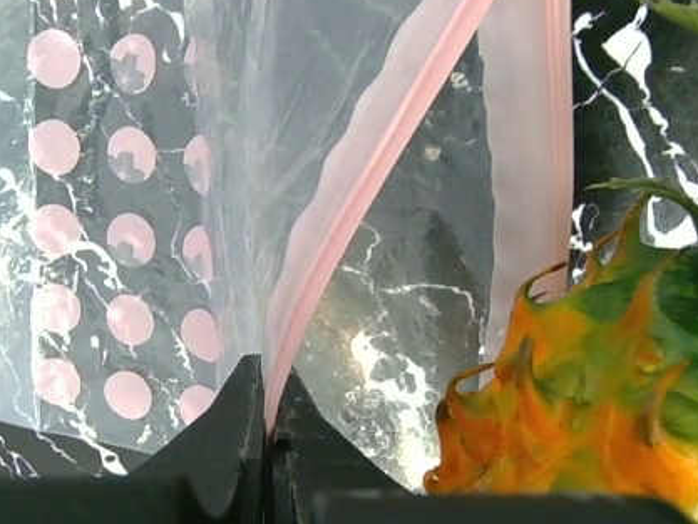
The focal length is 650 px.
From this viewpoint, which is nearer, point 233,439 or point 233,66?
point 233,439

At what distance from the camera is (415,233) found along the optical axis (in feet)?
0.931

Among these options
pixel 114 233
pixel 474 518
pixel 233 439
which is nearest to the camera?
pixel 474 518

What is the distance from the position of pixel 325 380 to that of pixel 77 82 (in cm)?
18.0

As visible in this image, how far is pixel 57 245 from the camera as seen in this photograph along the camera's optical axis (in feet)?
1.024

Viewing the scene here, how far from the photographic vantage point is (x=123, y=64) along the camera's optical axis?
0.289 m

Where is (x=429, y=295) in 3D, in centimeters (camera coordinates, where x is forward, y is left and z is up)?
(28.8, -3.4, -1.5)

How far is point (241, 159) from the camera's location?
297 millimetres

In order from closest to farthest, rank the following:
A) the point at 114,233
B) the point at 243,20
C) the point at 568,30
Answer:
the point at 568,30
the point at 243,20
the point at 114,233

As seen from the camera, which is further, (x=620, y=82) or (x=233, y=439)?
(x=620, y=82)

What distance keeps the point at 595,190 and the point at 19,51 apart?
0.860ft

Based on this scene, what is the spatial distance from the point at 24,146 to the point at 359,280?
6.87 inches

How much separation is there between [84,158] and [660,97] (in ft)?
0.804

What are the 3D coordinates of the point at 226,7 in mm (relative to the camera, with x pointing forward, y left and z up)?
(282, 53, 110)

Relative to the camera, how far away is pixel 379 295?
29.2 cm

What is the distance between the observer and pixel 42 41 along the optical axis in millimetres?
292

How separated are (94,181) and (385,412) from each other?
0.575ft

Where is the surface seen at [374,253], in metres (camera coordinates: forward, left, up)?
(0.288, -0.010, 0.003)

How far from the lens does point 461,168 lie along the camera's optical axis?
0.276 meters

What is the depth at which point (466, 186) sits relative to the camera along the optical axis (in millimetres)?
277

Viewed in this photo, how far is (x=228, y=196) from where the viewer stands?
29.8 centimetres

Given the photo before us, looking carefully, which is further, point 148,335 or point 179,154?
point 148,335

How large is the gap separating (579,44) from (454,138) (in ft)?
0.185
